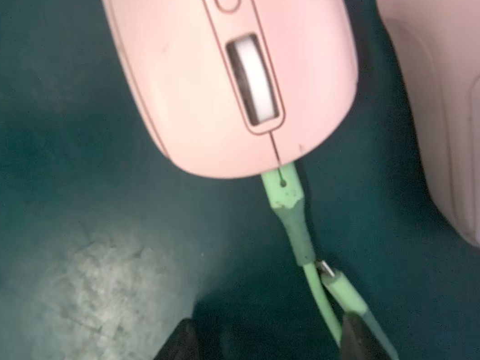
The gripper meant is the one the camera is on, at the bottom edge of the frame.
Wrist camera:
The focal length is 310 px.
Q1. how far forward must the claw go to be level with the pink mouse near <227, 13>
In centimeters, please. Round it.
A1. 2

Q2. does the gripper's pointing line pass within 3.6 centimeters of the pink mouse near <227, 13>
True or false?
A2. false

